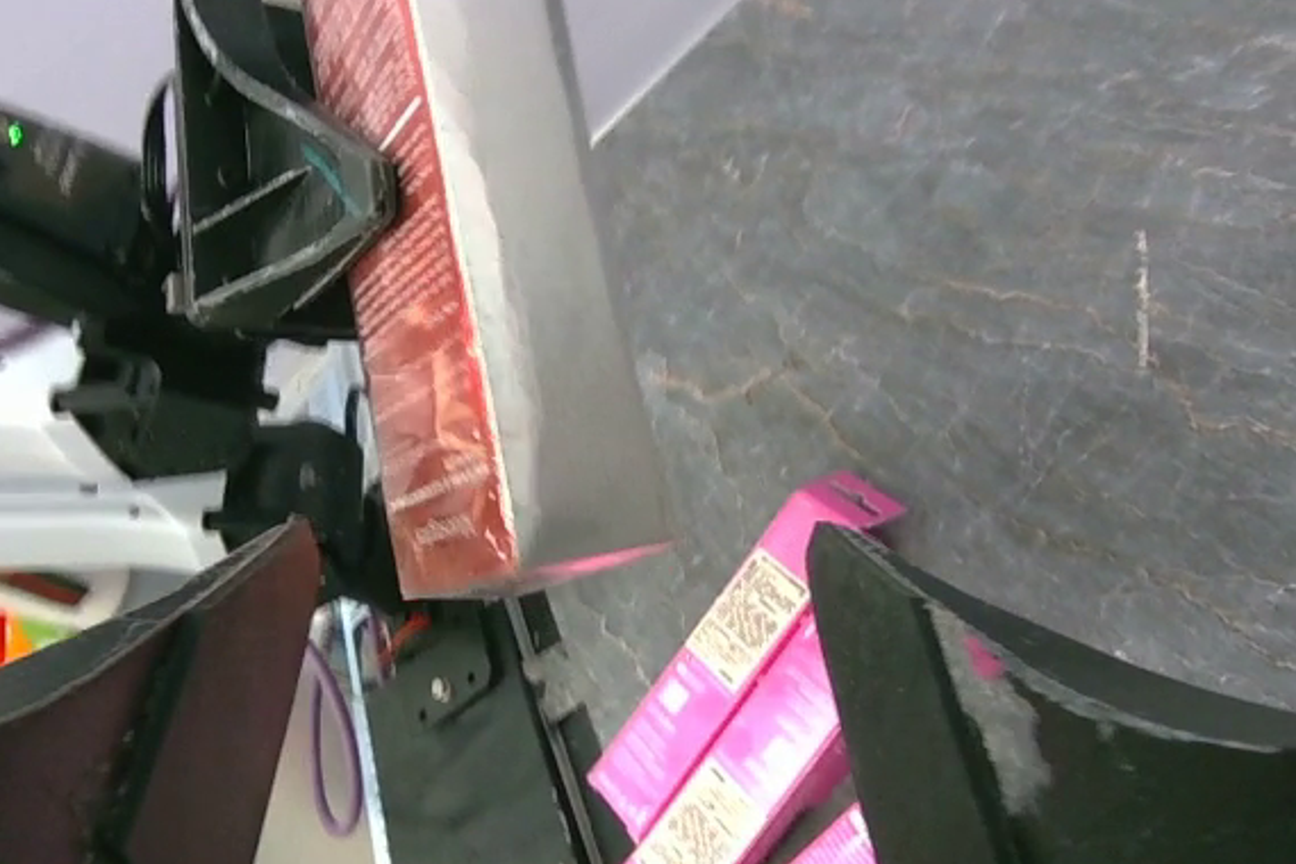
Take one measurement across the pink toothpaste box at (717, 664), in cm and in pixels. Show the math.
Real size ≈ 17.7 cm
Endpoints: (607, 803), (863, 483)
Apparent size = √((863 - 607)² + (803 - 483)²) = 410 px
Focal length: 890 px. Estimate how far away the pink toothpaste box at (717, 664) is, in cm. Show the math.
Distance = focal length · real size / apparent size = 890 · 17.7 / 410 = 38.4 cm
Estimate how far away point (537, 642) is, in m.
0.495
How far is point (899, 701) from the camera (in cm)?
11.1
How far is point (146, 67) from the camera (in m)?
0.601
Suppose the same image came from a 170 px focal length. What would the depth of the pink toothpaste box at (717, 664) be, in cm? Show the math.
Distance = focal length · real size / apparent size = 170 · 17.7 / 410 = 7.3 cm
